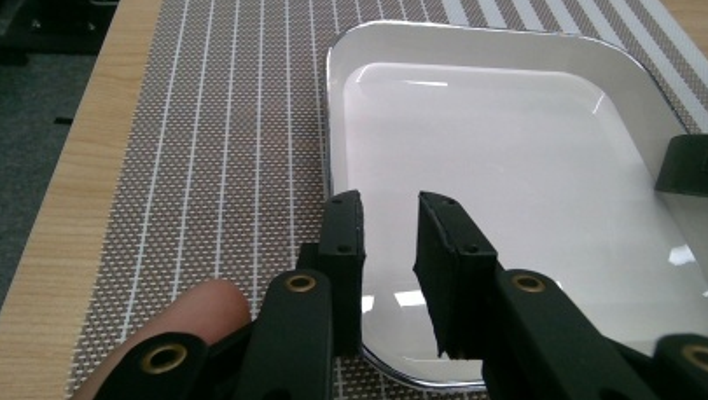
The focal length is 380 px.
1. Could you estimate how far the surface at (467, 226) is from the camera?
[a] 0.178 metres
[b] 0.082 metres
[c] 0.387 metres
b
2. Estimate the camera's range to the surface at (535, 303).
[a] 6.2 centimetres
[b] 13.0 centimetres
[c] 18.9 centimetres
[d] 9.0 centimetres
a
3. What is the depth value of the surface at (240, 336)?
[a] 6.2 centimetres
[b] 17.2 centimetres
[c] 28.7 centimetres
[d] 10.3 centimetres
a
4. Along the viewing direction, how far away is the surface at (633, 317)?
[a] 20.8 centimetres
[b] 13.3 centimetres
b
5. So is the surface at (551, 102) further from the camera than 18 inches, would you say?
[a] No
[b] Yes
a
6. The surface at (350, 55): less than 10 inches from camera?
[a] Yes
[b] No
a
